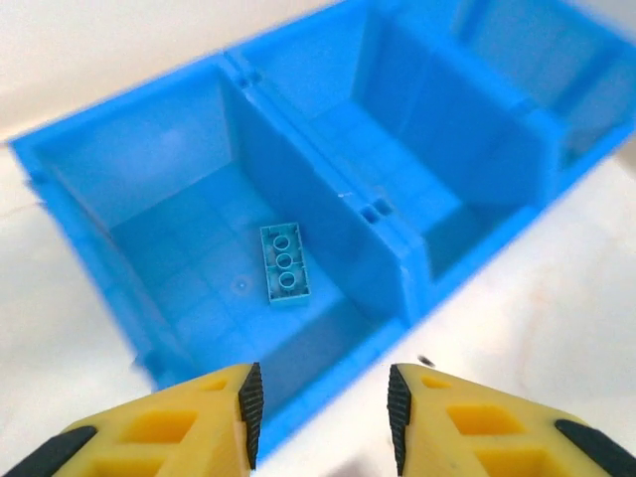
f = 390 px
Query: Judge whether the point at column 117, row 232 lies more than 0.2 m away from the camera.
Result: Yep.
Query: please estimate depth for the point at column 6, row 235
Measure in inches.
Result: 12.8 in from the camera.
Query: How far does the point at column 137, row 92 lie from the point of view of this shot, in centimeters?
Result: About 26.2 cm.
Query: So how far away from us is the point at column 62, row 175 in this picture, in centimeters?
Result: Close to 25.7 cm.
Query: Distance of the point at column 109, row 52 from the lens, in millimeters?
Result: It's 377 mm away.
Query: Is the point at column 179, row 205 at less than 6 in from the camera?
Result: Nope.
